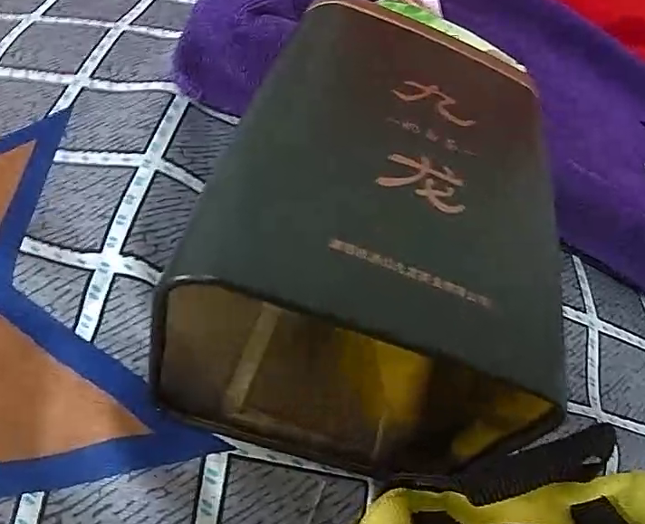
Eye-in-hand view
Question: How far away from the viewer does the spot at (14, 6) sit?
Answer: Somewhere near 20.8 centimeters.

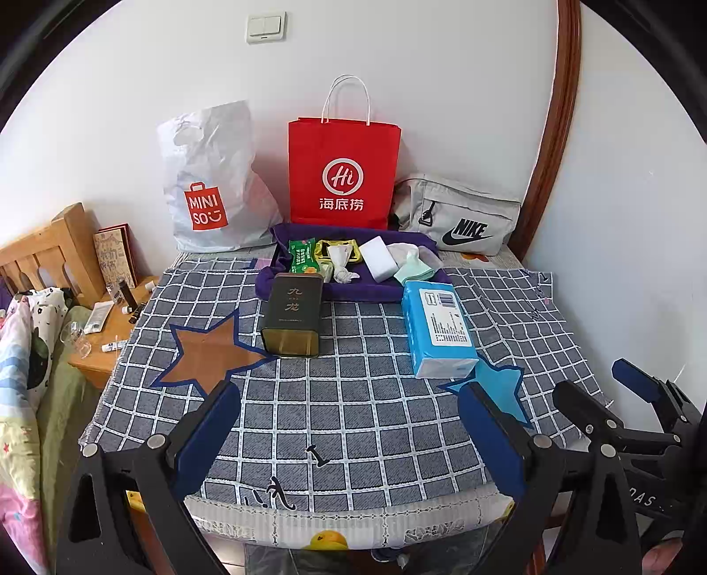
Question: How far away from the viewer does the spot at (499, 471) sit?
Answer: Somewhere near 6.9 centimeters.

